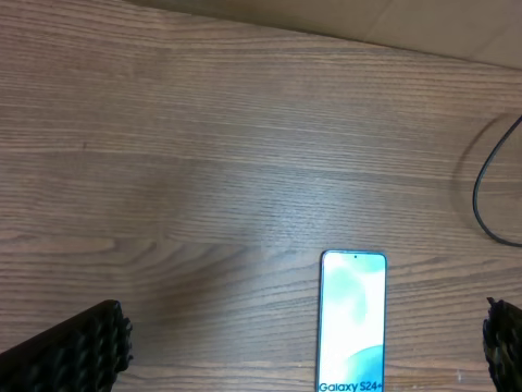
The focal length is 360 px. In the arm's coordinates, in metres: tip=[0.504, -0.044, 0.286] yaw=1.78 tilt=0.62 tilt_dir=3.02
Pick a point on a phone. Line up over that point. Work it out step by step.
Phone: pixel (352, 273)
Where the gripper would land: (235, 261)
Gap right in the picture ~ 0.128 m
Gap up in the picture ~ -0.014 m
Picture right, in the arm's axes = (cos(yaw), sin(yaw)) = (cos(1.78), sin(1.78)) = (-0.208, 0.978)
Picture up, in the arm's axes = (-sin(yaw), cos(yaw)) = (-0.978, -0.208)
Move = gap right * picture right + gap up * picture up = 0.128 * (-0.208, 0.978) + (-0.014) * (-0.978, -0.208) = (-0.013, 0.128) m
Target = tip + move = (0.504, -0.044) + (-0.013, 0.128) = (0.491, 0.084) m
Distance to move = sqrt((-0.013)**2 + 0.128**2) = 0.129 m
Already lined up (within 0.02 m)? 0.129 >= 0.02, so no
